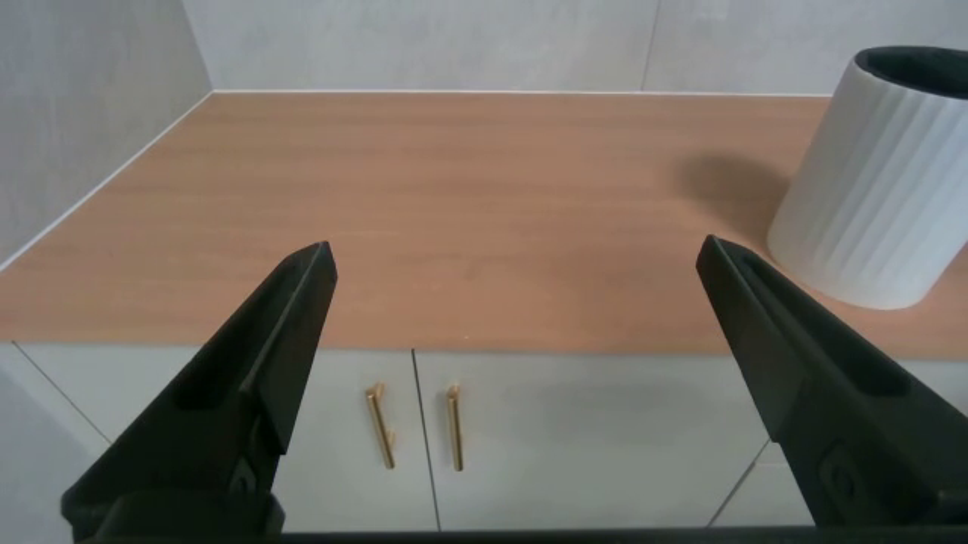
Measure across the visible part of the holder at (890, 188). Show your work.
Real size: about 23.8 cm
Opposite edges: (838, 298), (956, 49)
Apparent size = sqrt((956 - 838)^2 + (298 - 49)^2) = 276 px
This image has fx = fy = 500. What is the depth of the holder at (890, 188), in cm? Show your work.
Depth = focal length * real size / apparent size = 500 * 23.8 / 276 = 43.1 cm
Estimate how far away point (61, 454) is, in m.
0.60
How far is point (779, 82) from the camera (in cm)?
87.7
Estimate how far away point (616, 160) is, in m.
0.70
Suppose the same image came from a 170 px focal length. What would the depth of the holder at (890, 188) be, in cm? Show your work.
Depth = focal length * real size / apparent size = 170 * 23.8 / 276 = 14.7 cm
